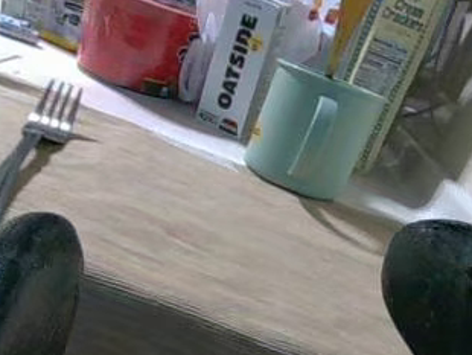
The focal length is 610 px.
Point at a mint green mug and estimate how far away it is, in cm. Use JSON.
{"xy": [317, 119], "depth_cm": 39.1}
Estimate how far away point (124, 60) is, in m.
0.57
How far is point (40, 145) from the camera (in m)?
0.36
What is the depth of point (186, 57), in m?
0.57
